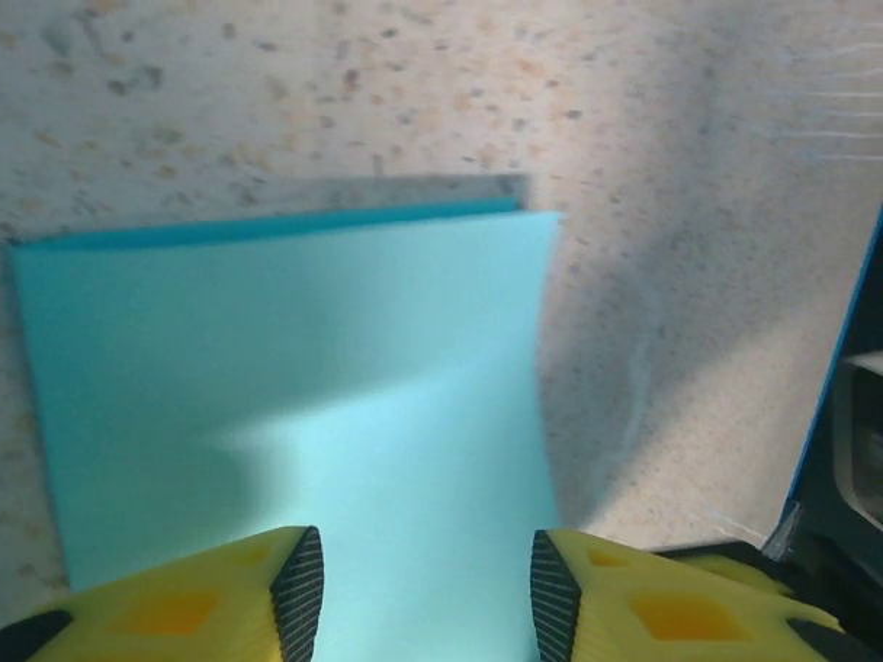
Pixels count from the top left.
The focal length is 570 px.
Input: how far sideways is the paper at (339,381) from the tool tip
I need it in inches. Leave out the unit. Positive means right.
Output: -0.6
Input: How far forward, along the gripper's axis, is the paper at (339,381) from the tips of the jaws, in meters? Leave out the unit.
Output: 0.023
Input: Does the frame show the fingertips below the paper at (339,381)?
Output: yes
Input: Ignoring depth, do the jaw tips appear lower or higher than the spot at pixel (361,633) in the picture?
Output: higher
